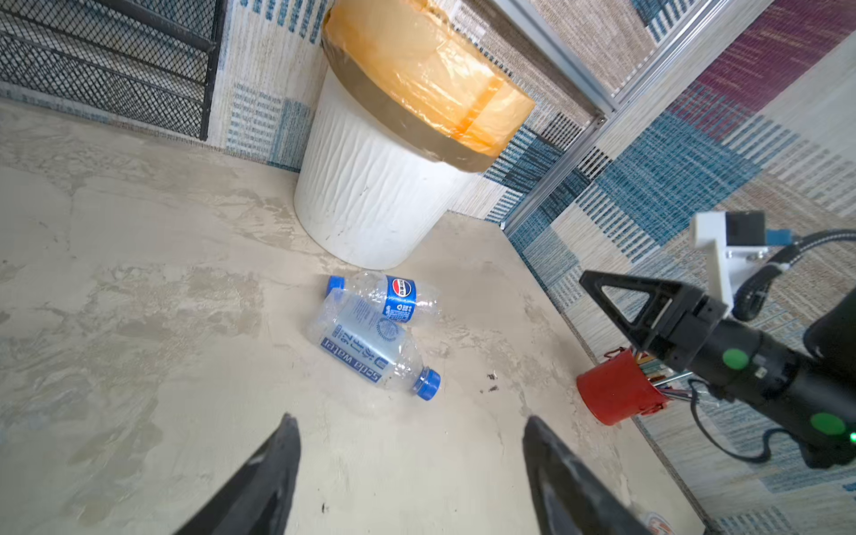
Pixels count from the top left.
TCP to the white ribbed bin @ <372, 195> along tool axis ... 31.0 centimeters
fingertip plane to the blue Pepsi label @ <399, 307> ... 26.1 centimeters
the white ribbed bin horizontal side vs hand ... left
side offset from the fingertips to the blue Pepsi label @ <399, 307> ... 1.1 centimeters to the left
